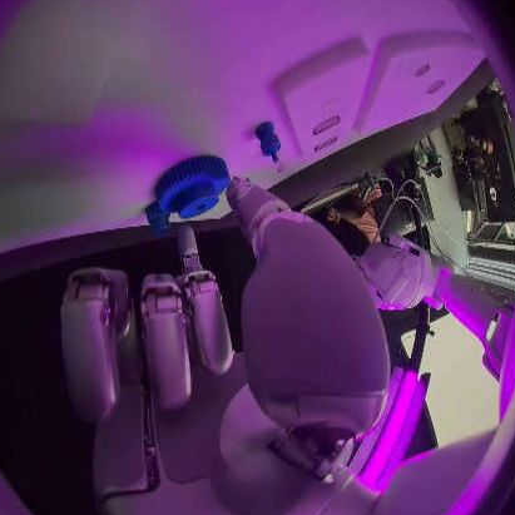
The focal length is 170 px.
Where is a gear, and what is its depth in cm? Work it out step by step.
Location: (193, 184)
Opposite edges: (158, 204), (227, 169)
Span in pixels = √((227 − 158)² + (204 − 169)²) = 77 px
Real span ≈ 5.6 cm
Distance from the camera = focal length × real span ÷ span in pixels = 170 × 5.6 ÷ 77 = 12.4 cm
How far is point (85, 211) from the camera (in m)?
0.089
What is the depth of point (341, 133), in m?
0.124
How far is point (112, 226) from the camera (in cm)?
13.2
